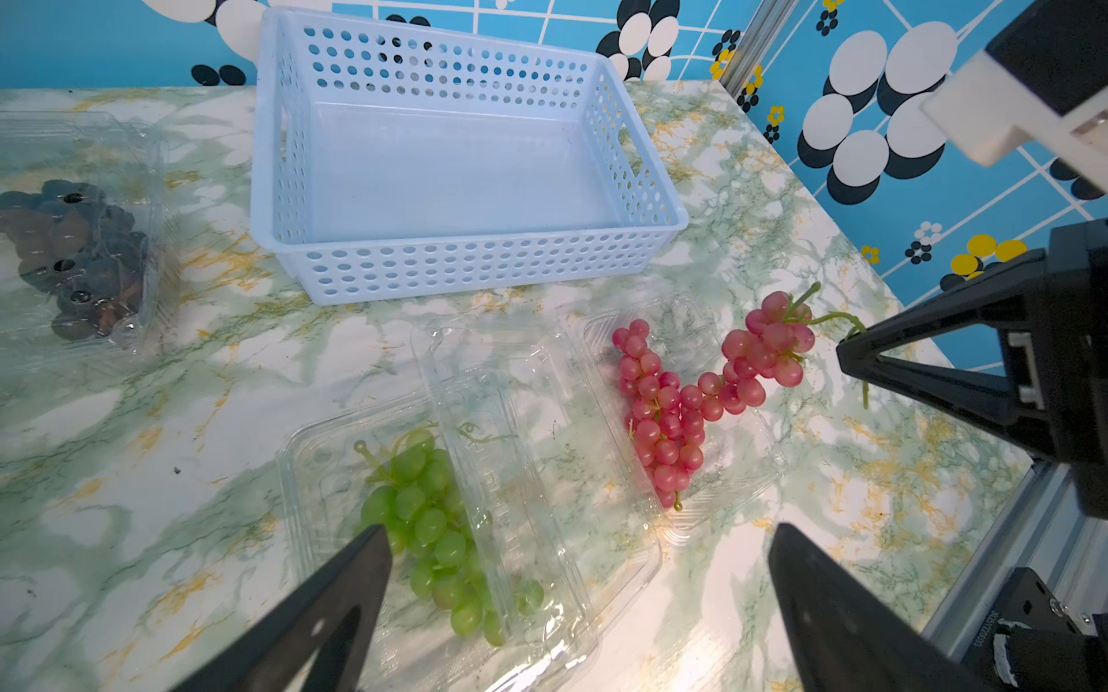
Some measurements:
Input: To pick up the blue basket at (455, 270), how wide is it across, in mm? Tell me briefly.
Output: The blue basket at (455, 270) measures 347 millimeters across.
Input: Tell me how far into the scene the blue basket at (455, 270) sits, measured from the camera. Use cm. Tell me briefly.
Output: The blue basket at (455, 270) appears at a camera distance of 32.4 centimeters.
